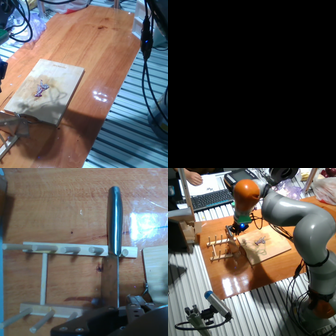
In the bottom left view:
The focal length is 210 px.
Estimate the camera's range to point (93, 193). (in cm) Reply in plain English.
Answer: Roughly 39.8 cm.
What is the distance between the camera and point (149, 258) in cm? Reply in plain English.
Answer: 35.9 cm, roughly.
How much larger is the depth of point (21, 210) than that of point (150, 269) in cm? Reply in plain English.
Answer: Point (21, 210) is farther by 6.8 cm.
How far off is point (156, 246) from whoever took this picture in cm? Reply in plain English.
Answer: Maybe 37.4 cm.
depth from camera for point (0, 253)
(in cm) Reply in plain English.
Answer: I'd say 43.5 cm.
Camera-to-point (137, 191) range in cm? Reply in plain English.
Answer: It's about 38.2 cm away.
